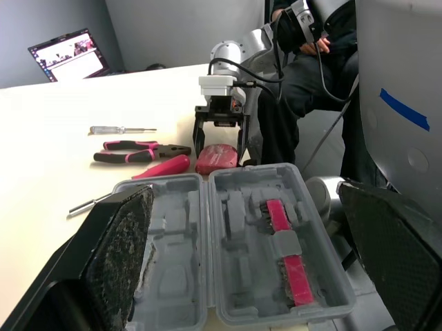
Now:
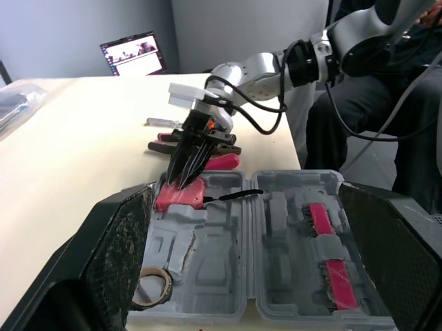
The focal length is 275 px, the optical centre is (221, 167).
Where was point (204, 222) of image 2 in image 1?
[163, 231]
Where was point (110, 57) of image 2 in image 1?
[43, 61]
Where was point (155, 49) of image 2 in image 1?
[92, 47]
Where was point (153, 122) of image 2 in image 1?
[97, 130]
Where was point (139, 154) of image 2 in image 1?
[86, 167]
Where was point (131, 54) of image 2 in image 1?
[66, 56]
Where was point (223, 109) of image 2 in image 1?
moved
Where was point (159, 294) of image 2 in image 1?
hidden
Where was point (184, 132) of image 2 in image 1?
moved
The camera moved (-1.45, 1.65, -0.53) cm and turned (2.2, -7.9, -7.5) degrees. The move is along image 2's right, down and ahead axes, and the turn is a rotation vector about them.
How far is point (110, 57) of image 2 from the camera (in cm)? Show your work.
Match in image 1: (43, 61)
Lens distortion: small
Without the rotation = (43, 61) rotated by (-2.2, 7.9, 7.5) degrees = (108, 62)
Shift in y = 62 - 57 = 5 px, too small to triangulate
Depth ≈ 105.9 cm
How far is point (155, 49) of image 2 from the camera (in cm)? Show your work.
Match in image 1: (92, 47)
Lens distortion: small
Without the rotation = (92, 47) rotated by (-2.2, 7.9, 7.5) degrees = (152, 52)
Shift in x = 152 - 155 = -3 px, too small to triangulate
Depth ≈ 120.3 cm
